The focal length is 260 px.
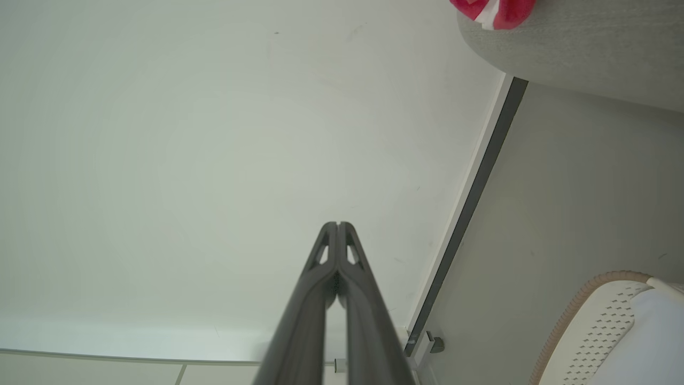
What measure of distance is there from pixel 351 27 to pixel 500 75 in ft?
1.207

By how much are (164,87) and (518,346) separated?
3.343ft

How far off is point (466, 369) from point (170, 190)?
102.7 centimetres

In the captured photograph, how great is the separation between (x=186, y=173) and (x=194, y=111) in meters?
0.169

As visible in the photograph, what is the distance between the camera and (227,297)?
37.34 inches

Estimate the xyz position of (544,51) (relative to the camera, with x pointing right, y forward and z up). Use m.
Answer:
(0.188, 0.232, 0.150)

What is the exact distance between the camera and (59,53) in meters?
0.518

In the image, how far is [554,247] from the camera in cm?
53.7

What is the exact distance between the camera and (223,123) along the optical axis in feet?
2.062

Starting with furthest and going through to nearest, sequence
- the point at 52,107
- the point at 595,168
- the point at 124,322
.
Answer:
the point at 124,322 > the point at 52,107 > the point at 595,168

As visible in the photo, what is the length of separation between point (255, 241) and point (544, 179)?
786mm

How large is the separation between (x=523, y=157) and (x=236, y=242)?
832 millimetres

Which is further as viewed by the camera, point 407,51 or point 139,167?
point 139,167

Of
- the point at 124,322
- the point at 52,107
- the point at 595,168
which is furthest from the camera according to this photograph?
the point at 124,322

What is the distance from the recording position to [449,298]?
0.929 m

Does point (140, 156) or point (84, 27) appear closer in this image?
point (84, 27)

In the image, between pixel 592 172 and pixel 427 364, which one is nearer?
pixel 592 172

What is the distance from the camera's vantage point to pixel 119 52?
0.531m

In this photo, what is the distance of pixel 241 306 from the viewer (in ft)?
3.212

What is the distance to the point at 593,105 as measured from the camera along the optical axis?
46.6 centimetres

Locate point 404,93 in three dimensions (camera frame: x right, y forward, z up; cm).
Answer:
(15.1, 61.9, 28.7)

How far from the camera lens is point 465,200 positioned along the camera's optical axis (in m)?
0.773

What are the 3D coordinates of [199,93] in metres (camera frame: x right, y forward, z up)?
(-0.324, 0.589, 0.275)
